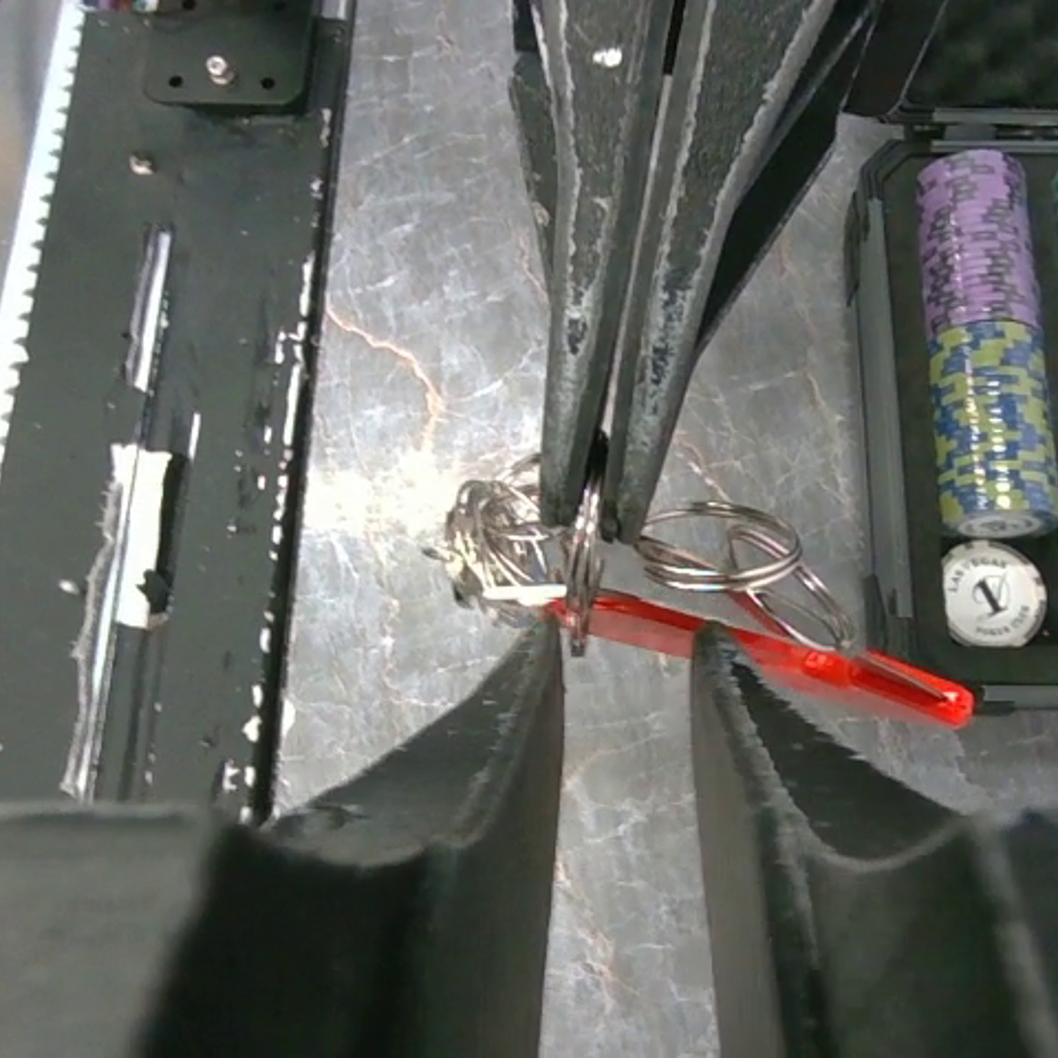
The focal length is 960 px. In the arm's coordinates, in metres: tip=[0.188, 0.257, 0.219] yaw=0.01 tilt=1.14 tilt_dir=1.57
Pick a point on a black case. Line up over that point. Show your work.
Black case: at (1048, 78)
Spot straight below the gripper: (621, 722)
Offset right in the picture ≈ 0.160 m
Offset up in the picture ≈ 0.236 m
Picture right, in the arm's axes = (cos(yaw), sin(yaw)) = (cos(0.01), sin(0.01)) = (1.000, 0.010)
Picture up, in the arm's axes = (-sin(yaw), cos(yaw)) = (-0.010, 1.000)
Move = offset right × picture right + offset up × picture up = 0.160 × (1.000, 0.010) + 0.236 × (-0.010, 1.000) = (0.158, 0.238) m
New position = tip + move = (0.188, 0.257) + (0.158, 0.238) = (0.346, 0.495) m
Distance to move = √(0.158² + 0.238²) = 0.286 m
Lined up already (within 0.02 m)? 0.286 ≥ 0.02, so no
